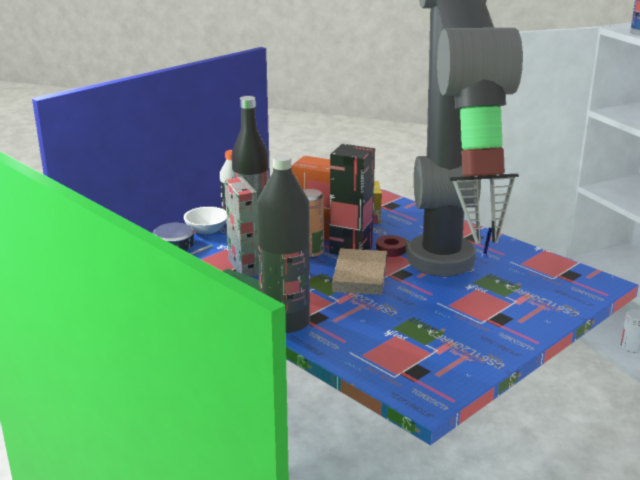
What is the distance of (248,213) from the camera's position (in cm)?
165.2

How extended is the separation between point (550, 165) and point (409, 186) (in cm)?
136.5

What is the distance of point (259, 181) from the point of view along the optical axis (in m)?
1.805

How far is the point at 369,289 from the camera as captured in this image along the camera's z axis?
1647 mm

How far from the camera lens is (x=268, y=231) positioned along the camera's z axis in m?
1.450

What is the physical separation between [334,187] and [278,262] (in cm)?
31.6

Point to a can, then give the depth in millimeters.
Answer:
[176, 234], 1805 millimeters

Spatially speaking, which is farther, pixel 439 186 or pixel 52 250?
pixel 439 186

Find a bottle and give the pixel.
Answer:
(285,243)

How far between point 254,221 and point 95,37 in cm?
385.5

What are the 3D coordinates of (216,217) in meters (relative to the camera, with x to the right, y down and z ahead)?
(-0.228, -0.050, 1.925)

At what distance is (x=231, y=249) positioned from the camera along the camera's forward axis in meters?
1.741

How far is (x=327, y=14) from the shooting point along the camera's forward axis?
15.210 feet

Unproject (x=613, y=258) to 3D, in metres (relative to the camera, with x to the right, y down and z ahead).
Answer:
(0.927, 0.058, 2.757)

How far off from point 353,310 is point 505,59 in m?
0.536

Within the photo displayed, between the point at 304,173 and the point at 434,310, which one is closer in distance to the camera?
the point at 434,310

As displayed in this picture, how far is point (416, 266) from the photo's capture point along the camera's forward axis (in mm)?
1730

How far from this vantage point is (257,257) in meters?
1.700

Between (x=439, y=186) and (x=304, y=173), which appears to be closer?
(x=439, y=186)
